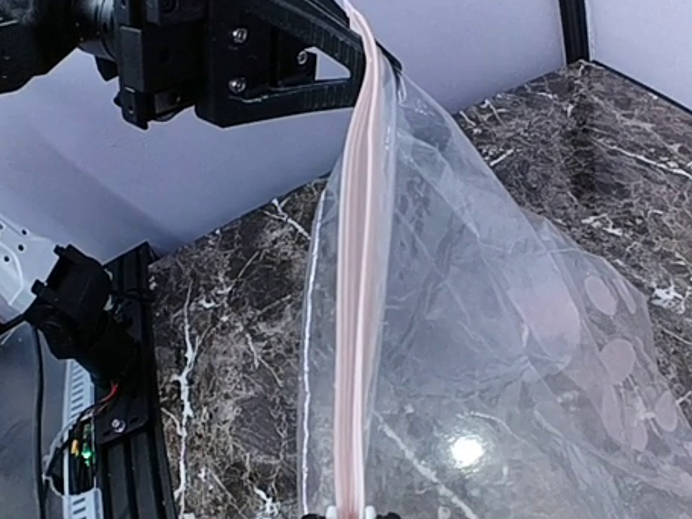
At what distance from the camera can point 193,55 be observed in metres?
0.193

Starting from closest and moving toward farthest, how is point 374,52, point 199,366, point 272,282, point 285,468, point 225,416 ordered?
1. point 374,52
2. point 285,468
3. point 225,416
4. point 199,366
5. point 272,282

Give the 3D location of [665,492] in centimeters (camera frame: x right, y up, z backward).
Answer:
(21.6, -15.6, -28.2)

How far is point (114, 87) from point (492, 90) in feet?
1.737

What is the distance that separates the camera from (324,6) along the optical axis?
181 mm

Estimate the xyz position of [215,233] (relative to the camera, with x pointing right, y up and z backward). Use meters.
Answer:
(-0.169, 0.034, -0.659)

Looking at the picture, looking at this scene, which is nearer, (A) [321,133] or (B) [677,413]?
(B) [677,413]

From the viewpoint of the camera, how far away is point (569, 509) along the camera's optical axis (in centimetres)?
29.5

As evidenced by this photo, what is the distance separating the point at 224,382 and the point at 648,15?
68.8 cm

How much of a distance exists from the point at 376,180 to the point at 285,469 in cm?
33.1

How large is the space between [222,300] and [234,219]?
0.466ft

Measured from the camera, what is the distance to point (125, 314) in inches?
23.15

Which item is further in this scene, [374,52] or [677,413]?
[677,413]

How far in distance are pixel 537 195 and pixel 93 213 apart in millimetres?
553

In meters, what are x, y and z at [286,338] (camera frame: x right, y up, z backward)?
(-0.057, -0.076, -0.495)

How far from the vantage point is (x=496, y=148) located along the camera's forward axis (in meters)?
0.605

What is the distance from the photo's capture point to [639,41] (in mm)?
603

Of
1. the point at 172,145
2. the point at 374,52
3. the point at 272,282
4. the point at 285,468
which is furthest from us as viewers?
the point at 172,145

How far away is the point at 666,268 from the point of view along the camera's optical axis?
1.341 ft

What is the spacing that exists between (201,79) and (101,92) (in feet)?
1.463

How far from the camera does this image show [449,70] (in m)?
0.699

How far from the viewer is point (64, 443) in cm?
47.6

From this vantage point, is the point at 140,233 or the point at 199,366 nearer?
the point at 199,366
